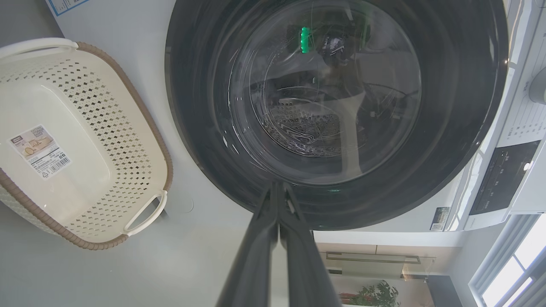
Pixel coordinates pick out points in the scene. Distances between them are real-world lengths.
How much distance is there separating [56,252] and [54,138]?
0.226m

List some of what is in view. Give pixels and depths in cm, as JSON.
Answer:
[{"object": "dark control panel", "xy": [503, 178], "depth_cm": 38.4}]

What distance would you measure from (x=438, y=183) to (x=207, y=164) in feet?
1.358

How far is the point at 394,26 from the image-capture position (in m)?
0.314

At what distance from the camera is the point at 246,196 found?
42.1cm

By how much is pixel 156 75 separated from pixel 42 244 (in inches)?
15.02

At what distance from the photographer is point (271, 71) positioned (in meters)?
0.371

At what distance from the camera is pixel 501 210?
1.403 feet

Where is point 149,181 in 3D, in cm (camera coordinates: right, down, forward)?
(-26.7, 3.7, 44.4)

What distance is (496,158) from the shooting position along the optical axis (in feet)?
1.193

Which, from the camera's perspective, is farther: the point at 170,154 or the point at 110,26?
the point at 170,154

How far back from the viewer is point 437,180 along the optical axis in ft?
1.124

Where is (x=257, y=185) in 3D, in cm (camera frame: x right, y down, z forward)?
(-3.4, 4.4, 42.9)

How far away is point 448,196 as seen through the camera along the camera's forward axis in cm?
41.3

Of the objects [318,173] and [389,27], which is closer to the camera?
[389,27]

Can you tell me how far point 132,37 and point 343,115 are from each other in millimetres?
397

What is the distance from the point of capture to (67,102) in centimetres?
37.4
